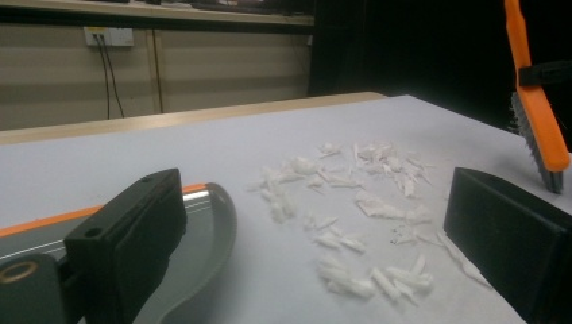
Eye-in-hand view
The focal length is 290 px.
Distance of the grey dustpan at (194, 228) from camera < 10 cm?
no
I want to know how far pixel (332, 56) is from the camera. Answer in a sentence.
Relative to the camera, pixel (332, 56) sits at a depth of 153.9 cm.
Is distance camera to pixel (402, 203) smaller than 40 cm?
yes
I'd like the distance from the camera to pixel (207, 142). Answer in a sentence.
Relative to the camera, pixel (207, 142) sits at a depth of 38.1 cm.
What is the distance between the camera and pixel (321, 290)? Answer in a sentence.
The z-distance from the camera to pixel (321, 290) is 20.6 cm.
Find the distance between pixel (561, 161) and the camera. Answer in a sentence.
The distance from the camera to pixel (561, 161) comes out to 30.8 cm.
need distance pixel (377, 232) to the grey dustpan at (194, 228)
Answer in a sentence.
The 3D distance between pixel (377, 232) and the grey dustpan at (194, 228) comes to 16.0 cm.
